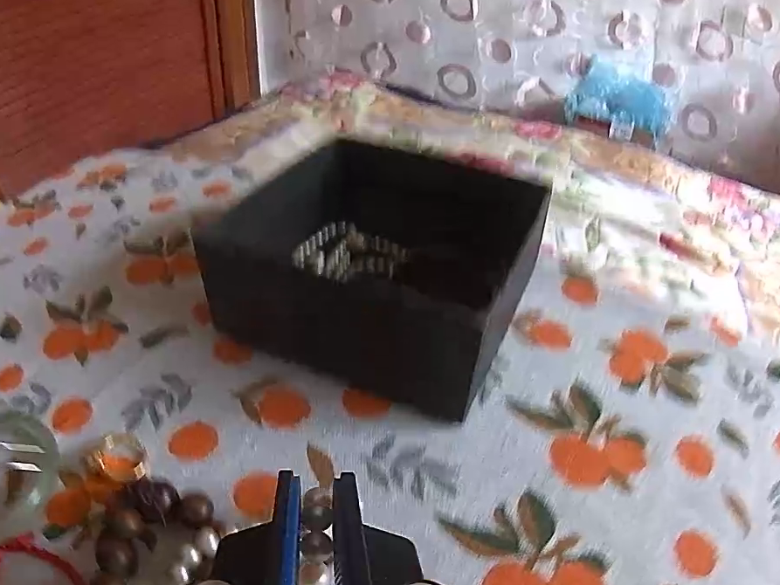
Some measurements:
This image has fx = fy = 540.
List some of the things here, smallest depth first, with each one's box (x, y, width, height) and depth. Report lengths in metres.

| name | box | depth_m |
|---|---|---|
| black open box | [193, 138, 356, 284] | 0.190 |
| gold ring | [84, 432, 64, 52] | 0.206 |
| beaded bracelet | [292, 221, 118, 61] | 0.292 |
| blue tissue pack | [564, 59, 109, 82] | 1.530 |

